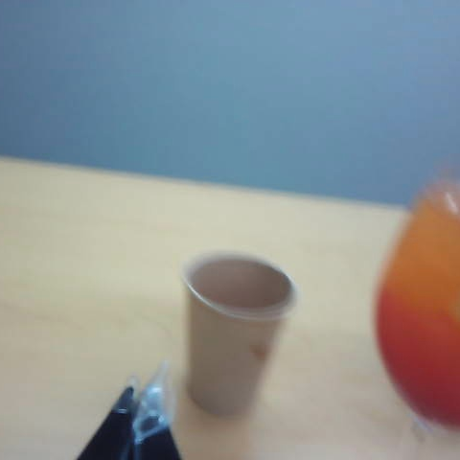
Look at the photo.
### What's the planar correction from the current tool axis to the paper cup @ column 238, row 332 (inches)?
1.7 in right; 3.9 in down.

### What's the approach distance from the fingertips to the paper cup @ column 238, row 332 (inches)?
5.3 in.

